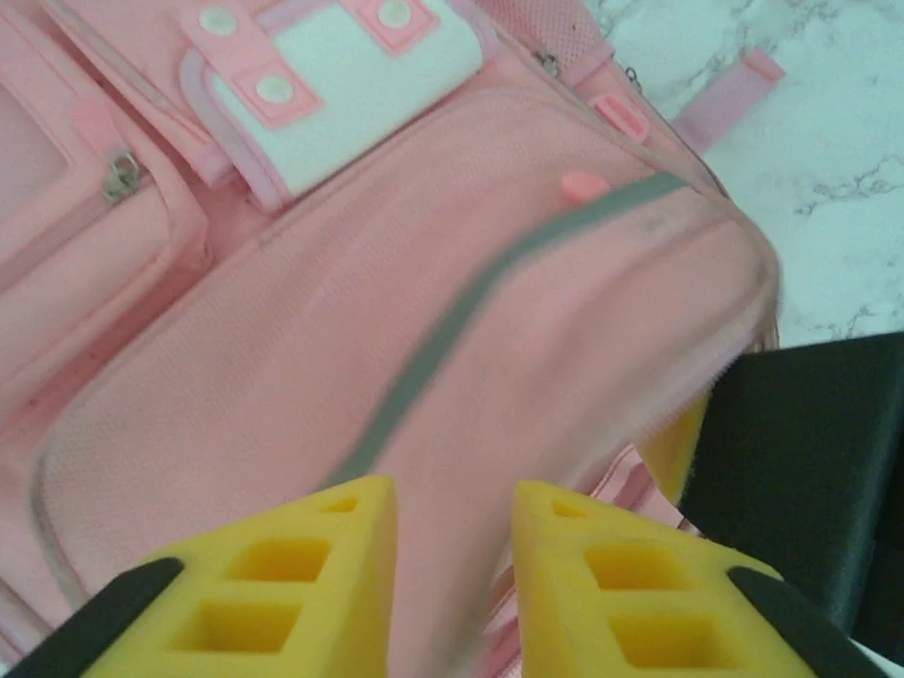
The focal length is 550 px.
What's the lateral misalignment of the grey strip at 356,459 relative to the jaws? Give it in inches. Just the number. Count right as positive.
=> -1.2
fingertips to the pink strap at 749,81, forward component along the gripper's pointing direction only? Give it in inches. Just the number.
=> 12.2
How far must you still advance to be level with the bag at 400,219? Give it in inches. Just the number.
=> 4.6
Calculate the gripper-frame translation, excluding approach, that aligns the gripper with the pink strap at 749,81. Give it in inches. Just the number. Count right and up as positive.
=> 7.1, 1.8
Question for the scene: gripper goes 4 inches ahead in its facing direction — is the grey strip at 356,459 still beyond it?
=> Nope
